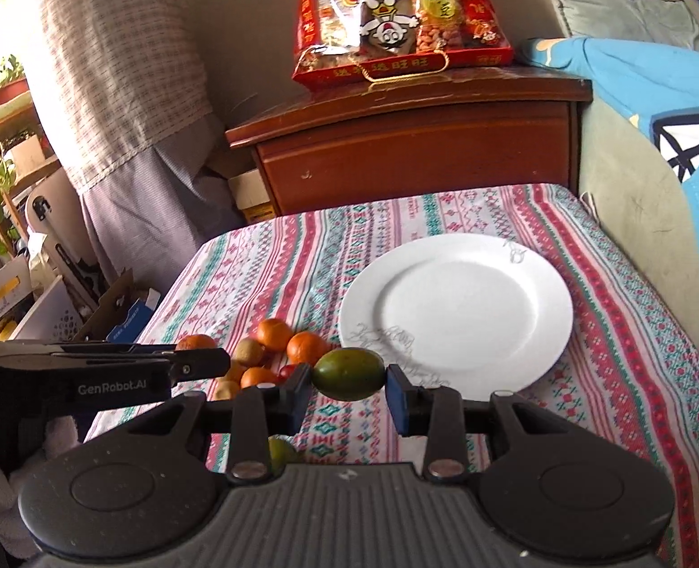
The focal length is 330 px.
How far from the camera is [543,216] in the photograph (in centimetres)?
35.3

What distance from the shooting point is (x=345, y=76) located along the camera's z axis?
541mm

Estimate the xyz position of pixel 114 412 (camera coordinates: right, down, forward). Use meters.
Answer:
(-0.254, 0.136, 0.276)

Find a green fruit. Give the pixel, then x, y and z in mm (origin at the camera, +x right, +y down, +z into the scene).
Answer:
(349, 374), at (0, 38, 136)

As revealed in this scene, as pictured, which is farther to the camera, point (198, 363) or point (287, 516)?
point (198, 363)

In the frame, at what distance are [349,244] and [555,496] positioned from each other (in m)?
0.375

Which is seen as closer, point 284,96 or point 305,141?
point 305,141

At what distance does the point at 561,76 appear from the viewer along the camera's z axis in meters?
0.294

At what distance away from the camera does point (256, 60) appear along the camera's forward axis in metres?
0.697

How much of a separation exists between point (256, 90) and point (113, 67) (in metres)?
0.413

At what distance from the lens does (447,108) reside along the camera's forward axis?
1.168 ft

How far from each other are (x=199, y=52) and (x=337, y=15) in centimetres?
45.7

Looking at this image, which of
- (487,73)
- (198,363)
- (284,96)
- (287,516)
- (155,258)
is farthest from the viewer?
(284,96)

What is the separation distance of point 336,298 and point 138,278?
53.9 cm

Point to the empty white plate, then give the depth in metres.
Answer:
[459, 312], 0.278 metres

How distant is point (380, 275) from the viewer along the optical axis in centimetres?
33.4

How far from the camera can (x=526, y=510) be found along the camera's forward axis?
40 millimetres

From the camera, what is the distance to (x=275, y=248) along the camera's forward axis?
0.451 meters

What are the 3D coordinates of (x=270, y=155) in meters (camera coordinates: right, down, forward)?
(-0.112, -0.184, 0.444)
